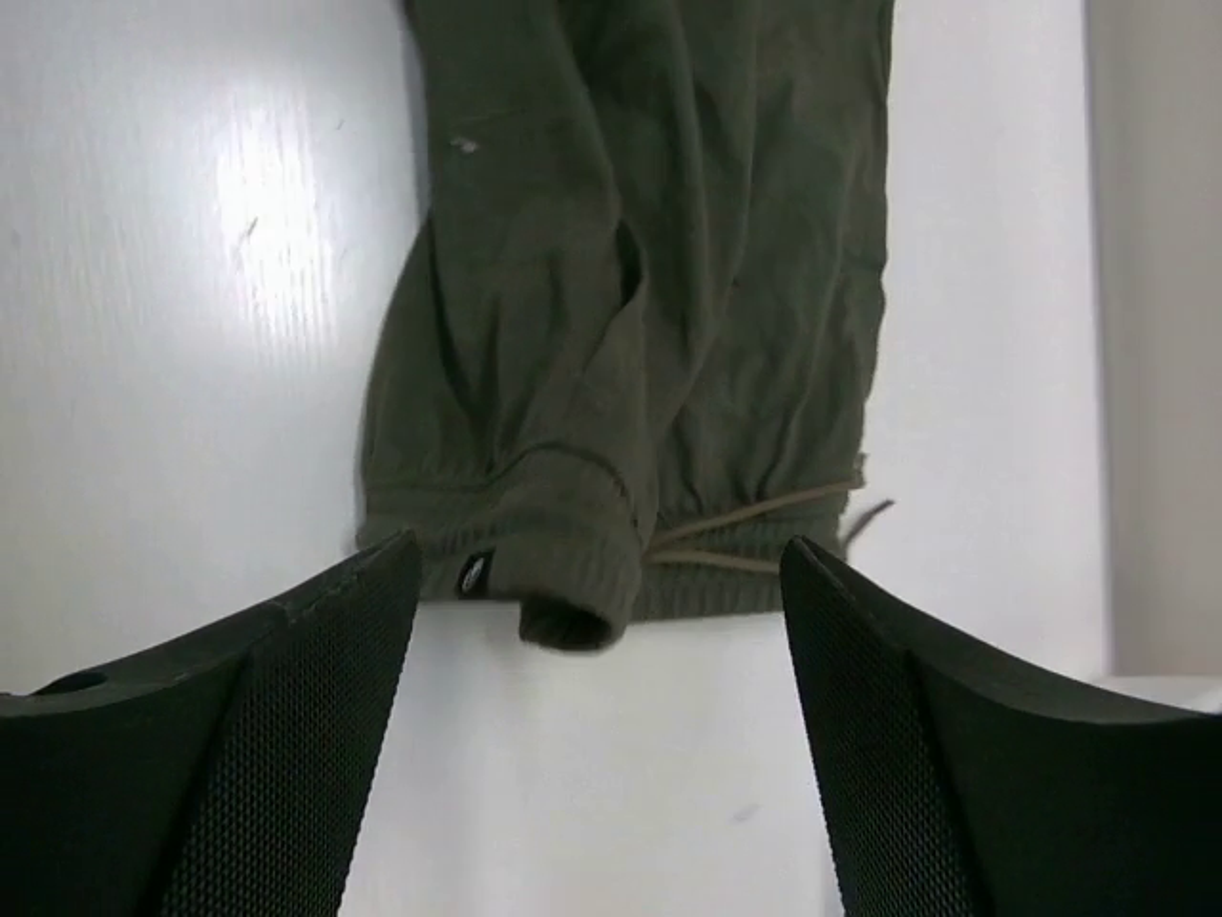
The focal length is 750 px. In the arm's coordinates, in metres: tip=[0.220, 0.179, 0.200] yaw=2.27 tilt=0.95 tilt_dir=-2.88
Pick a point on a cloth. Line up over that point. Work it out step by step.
Cloth: at (680, 170)
Where the gripper would land: (388, 483)
Offset right in the picture ≈ 0.128 m
Offset up in the picture ≈ 0.142 m
Picture right, in the arm's axes = (cos(yaw), sin(yaw)) = (cos(2.27), sin(2.27)) = (-0.644, 0.765)
Picture up, in the arm's axes = (-sin(yaw), cos(yaw)) = (-0.765, -0.644)
Move = offset right · picture right + offset up · picture up = 0.128 · (-0.644, 0.765) + 0.142 · (-0.765, -0.644) = (-0.191, 0.006) m
Target = tip + move = (0.220, 0.179) + (-0.191, 0.006) = (0.029, 0.185) m
Length of the move = √((-0.191)² + 0.006²) = 0.191 m
Lined up before the move (within 0.02 m)? 0.191 ≥ 0.02, so no
